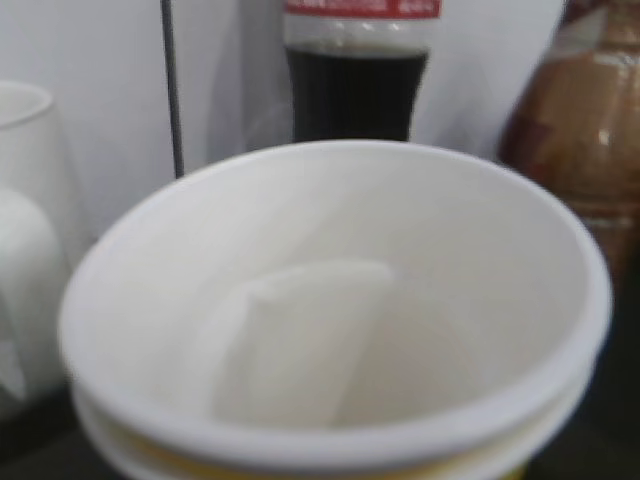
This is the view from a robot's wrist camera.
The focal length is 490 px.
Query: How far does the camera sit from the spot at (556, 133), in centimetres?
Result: 16.1cm.
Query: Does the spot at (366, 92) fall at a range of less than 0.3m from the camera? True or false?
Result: True.
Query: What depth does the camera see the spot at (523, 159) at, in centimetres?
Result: 16.9cm.
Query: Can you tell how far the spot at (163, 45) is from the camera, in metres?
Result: 0.217m.
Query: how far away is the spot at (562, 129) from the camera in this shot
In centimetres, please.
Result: 15.9cm.
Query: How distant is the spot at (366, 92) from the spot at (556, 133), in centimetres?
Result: 6.4cm.
